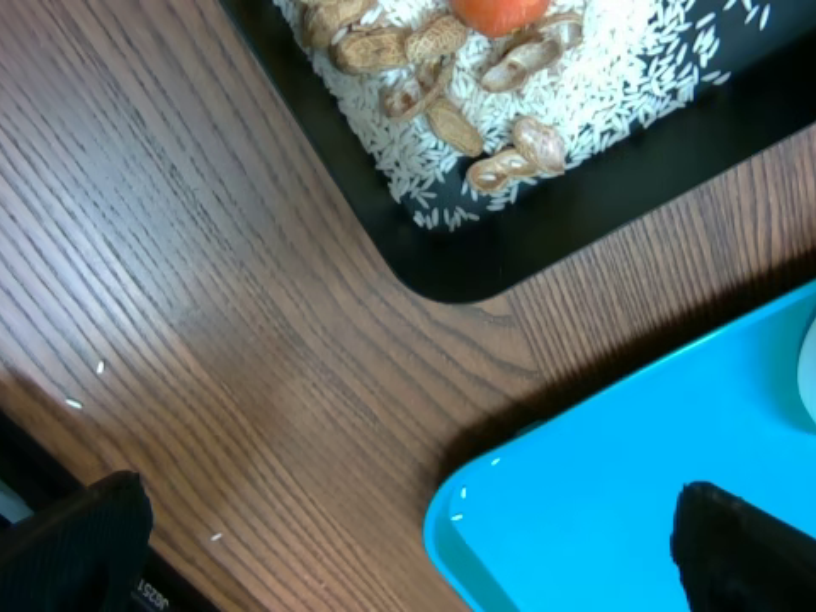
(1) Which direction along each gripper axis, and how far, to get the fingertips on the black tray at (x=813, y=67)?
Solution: 12.7 cm to the right, 6.5 cm up and 11.8 cm forward
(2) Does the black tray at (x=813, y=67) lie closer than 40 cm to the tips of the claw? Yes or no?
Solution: yes
